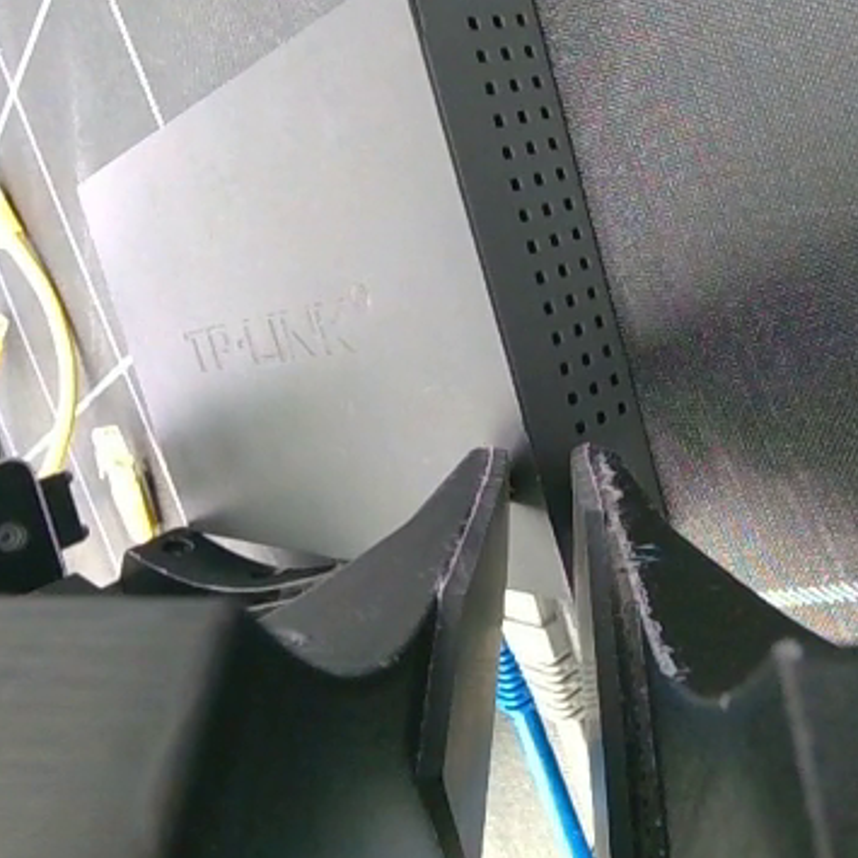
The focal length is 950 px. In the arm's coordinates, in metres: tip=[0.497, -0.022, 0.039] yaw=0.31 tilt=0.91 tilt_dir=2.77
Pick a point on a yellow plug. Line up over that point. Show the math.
Yellow plug: pixel (114, 462)
Spot straight below the gripper: (544, 466)
Error right in the image ~ -0.247 m
Error up in the image ~ -0.094 m
Image right, in the arm's axes = (cos(yaw), sin(yaw)) = (cos(0.31), sin(0.31)) = (0.952, 0.305)
Image up, in the arm's axes = (-sin(yaw), cos(yaw)) = (-0.305, 0.952)
Move = error right * image right + error up * image up = -0.247 * (0.952, 0.305) + (-0.094) * (-0.305, 0.952) = (-0.206, -0.165) m
New position = tip + move = (0.497, -0.022) + (-0.206, -0.165) = (0.291, -0.187) m
Length of the move = sqrt((-0.206)**2 + (-0.165)**2) = 0.264 m
Already lined up (within 0.02 m)? 0.264 >= 0.02, so no
